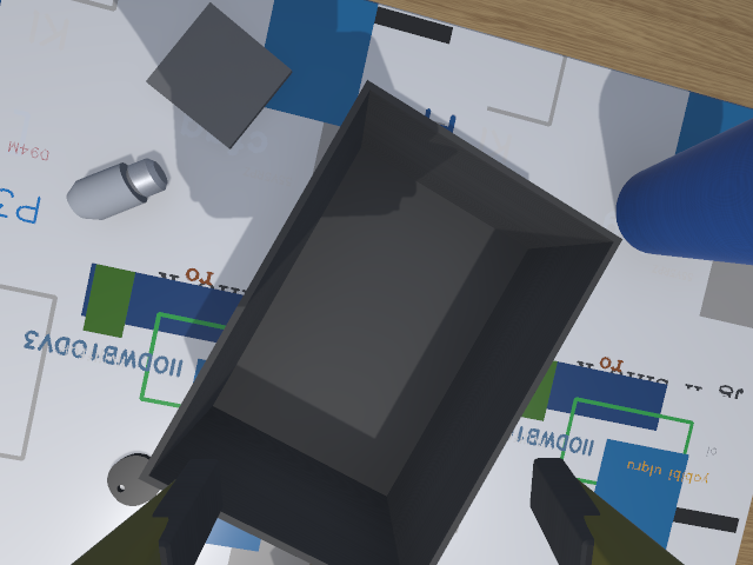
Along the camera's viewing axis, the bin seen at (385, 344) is 9.0 inches out.
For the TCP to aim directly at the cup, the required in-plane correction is 5.4 inches right and 2.1 inches up.
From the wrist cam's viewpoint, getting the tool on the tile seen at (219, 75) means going up.
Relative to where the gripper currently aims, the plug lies 4.9 inches left and 2.3 inches up.
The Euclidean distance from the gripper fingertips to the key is 7.9 inches.
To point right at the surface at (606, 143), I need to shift 5.2 inches right and 3.4 inches up.
